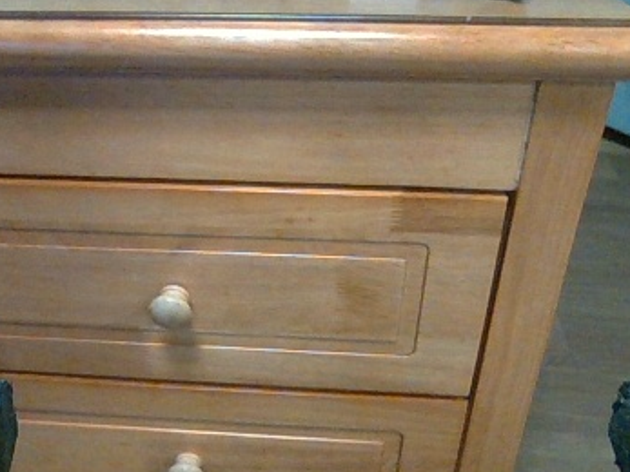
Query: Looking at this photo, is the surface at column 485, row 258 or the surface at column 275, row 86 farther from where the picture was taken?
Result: The surface at column 485, row 258
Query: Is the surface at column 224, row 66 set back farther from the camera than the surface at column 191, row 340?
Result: No
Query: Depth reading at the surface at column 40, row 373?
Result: ~18.7 inches
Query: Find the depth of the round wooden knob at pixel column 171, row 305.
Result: ~16.7 inches
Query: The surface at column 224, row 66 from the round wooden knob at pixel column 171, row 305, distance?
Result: ~5.9 inches
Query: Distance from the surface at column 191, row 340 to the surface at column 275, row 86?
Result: ~7.0 inches
